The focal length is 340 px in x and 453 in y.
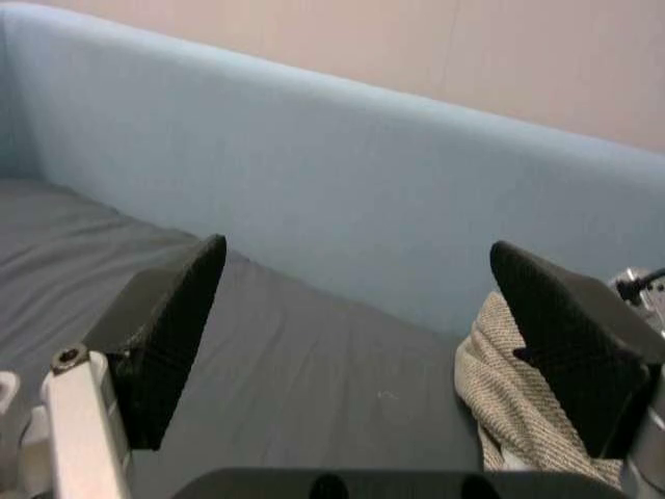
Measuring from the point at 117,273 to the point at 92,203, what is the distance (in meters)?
0.405

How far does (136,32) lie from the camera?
867mm

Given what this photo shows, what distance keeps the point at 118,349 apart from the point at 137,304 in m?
0.014

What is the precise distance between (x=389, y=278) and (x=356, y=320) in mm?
140

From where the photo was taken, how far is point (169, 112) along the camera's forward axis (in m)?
0.852

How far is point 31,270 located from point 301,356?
465 millimetres

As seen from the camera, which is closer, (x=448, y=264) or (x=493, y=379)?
(x=493, y=379)

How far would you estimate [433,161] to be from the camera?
72.7 cm

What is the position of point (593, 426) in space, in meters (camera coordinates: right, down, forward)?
(0.067, 0.033, 0.085)

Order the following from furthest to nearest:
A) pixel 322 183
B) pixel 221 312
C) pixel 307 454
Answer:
1. pixel 322 183
2. pixel 221 312
3. pixel 307 454

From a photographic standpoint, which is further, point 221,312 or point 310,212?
point 310,212

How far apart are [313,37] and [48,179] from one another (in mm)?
825

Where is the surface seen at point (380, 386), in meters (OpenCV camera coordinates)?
(0.084, 0.163, 0.543)

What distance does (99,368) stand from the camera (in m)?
0.072

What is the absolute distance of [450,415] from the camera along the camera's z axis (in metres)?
0.513

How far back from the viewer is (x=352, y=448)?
436 millimetres

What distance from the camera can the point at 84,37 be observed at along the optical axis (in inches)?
34.21

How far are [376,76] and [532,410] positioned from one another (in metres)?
0.664

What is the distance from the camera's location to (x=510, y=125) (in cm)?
70.7

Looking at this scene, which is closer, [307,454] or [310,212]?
[307,454]

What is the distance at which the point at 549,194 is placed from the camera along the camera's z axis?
0.686 meters

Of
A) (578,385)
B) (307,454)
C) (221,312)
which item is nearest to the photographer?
(578,385)

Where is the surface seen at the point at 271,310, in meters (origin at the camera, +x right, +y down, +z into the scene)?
(-0.112, 0.088, 0.666)
